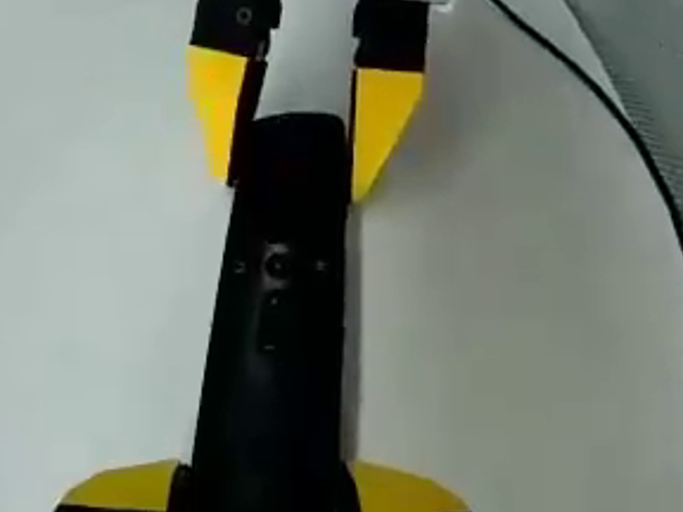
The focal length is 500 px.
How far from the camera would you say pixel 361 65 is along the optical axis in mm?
161

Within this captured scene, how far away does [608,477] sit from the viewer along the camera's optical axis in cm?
13.7

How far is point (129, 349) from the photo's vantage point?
148 mm

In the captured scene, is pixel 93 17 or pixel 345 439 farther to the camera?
pixel 93 17

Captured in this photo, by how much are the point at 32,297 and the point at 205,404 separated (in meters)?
0.078

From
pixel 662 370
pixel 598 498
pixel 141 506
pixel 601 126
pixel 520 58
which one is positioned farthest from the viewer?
pixel 520 58

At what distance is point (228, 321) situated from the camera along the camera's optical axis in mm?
143

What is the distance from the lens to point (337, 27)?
24.8cm

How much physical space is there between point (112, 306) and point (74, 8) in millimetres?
215

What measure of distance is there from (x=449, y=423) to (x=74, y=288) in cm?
13.2

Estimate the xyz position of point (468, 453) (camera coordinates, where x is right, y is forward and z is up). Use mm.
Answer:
(40, 141, -60)

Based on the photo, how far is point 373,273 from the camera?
17.0 cm

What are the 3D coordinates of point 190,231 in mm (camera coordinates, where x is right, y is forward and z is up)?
(-54, 174, 9)

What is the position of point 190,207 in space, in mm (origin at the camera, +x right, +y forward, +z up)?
(-55, 179, 18)

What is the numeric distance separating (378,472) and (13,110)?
8.96 inches

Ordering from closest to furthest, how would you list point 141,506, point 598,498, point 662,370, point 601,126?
1. point 141,506
2. point 598,498
3. point 662,370
4. point 601,126

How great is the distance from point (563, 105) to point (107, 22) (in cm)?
25.4

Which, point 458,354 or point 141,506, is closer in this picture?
point 141,506

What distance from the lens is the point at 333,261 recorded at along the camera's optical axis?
0.521 feet

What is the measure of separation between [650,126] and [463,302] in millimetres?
158

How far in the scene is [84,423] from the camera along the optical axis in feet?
0.437

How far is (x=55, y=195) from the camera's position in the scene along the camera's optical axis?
17.6cm

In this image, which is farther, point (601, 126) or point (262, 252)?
point (601, 126)
